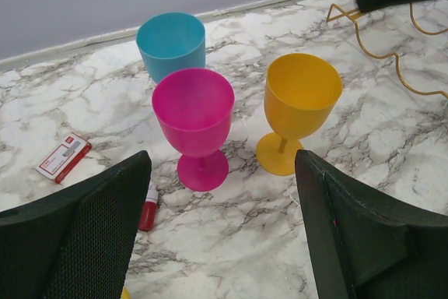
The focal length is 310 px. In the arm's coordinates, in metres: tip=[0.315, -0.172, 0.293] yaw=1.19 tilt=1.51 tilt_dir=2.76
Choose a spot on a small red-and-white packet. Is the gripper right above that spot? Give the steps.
Small red-and-white packet: at (64, 158)
Where the gripper would land: (222, 267)
Gap right in the picture ≈ -0.229 m
Gap up in the picture ≈ 0.138 m
Picture right, in the arm's axes = (cos(yaw), sin(yaw)) = (cos(1.19), sin(1.19)) = (0.372, 0.928)
Picture up, in the arm's axes = (-sin(yaw), cos(yaw)) = (-0.928, 0.372)
Move = gap right × picture right + gap up × picture up = -0.229 × (0.372, 0.928) + 0.138 × (-0.928, 0.372) = (-0.213, -0.161) m
Goal = tip + move = (0.315, -0.172) + (-0.213, -0.161) = (0.102, -0.333) m
Length of the move = √((-0.213)² + (-0.161)²) = 0.267 m
Lined up (within 0.02 m)? 0.267 ≥ 0.02, so no
